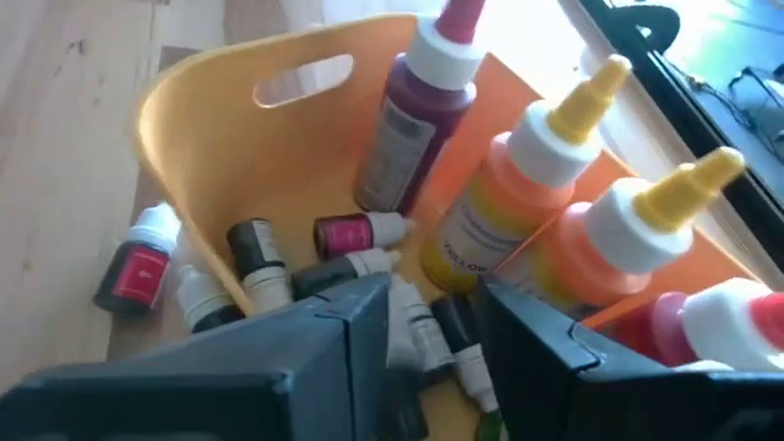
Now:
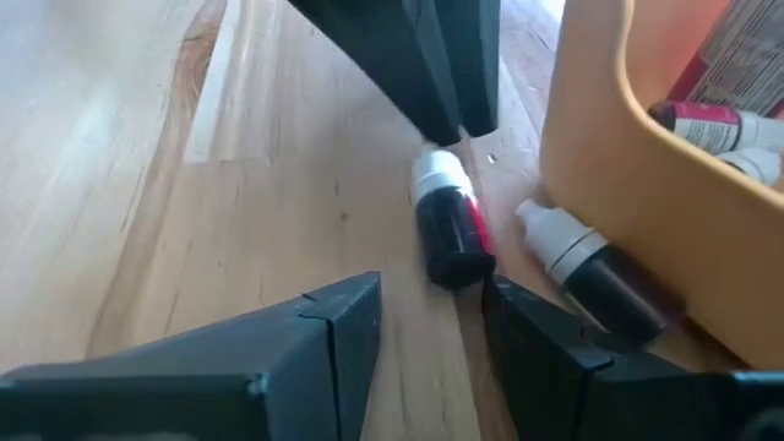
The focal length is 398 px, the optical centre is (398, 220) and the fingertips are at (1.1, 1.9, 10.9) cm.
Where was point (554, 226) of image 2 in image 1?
[196, 287]
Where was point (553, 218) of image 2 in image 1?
[199, 281]
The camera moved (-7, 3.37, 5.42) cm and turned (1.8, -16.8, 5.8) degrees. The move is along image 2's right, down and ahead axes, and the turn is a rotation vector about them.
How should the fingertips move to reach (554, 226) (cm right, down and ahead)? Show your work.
Match in image 1: (196, 287)
Lens distortion: small
Corrected for the turn = (196, 287) rotated by (-1.8, 16.8, -5.8) degrees = (334, 306)
Shift in x = 334 - 554 = -220 px
Pixels from centre = 334 - 398 = -64 px
Depth = (focal length * move right - pixels from centre * move ahead) / shift = (398 * (-7) - (-64) * 5.42) / (-220) = (-2786 - (-346.88)) / (-220) = -2439.12 / (-220) = 11.1 cm
Right of the camera = (x - centre x) * depth / focal length = (554 - 398) * 11.1 / 398 = 4.4 cm
Down from the camera = (y - centre y) * depth / focal length = (226 - 220) * 11.1 / 398 = 0.2 cm
Offset = (right, down, depth) - fingertips = (4.4, 0.2, 11.1) - (1.1, 1.9, 10.9) = (3.3, -1.7, 0.2) cm
Between the fingers? maybe
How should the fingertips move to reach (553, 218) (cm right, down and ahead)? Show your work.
Match in image 1: (199, 281)
Lens distortion: small
Corrected for the turn = (199, 281) rotated by (-1.8, 16.8, -5.8) degrees = (336, 300)
Shift in x = 336 - 553 = -217 px
Pixels from centre = 336 - 398 = -62 px
Depth = (focal length * move right - pixels from centre * move ahead) / shift = (398 * (-7) - (-62) * 5.42) / (-217) = (-2786 - (-336.04)) / (-217) = -2449.96 / (-217) = 11.3 cm
Right of the camera = (x - centre x) * depth / focal length = (553 - 398) * 11.3 / 398 = 4.4 cm
Down from the camera = (y - centre y) * depth / focal length = (218 - 220) * 11.3 / 398 = -0.1 cm
Offset = (right, down, depth) - fingertips = (4.4, -0.1, 11.3) - (1.1, 1.9, 10.9) = (3.3, -2.0, 0.4) cm
Between the fingers? maybe
